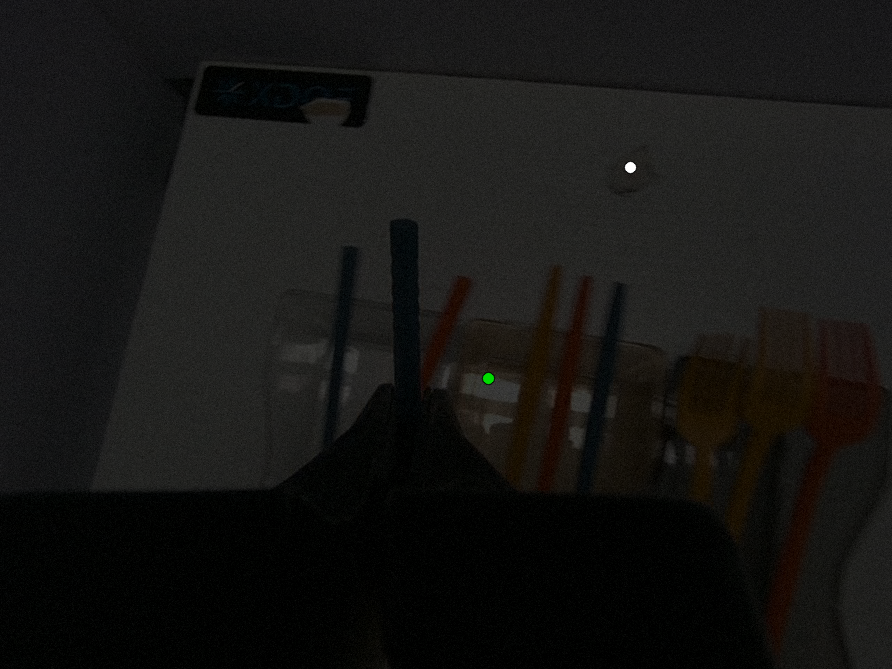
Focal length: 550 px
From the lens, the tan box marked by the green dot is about 26.9 centimeters away.
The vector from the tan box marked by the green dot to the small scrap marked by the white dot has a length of 14.0 centimeters.
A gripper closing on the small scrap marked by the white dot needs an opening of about 2.9 centimeters.
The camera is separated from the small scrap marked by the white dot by 29.6 centimeters.
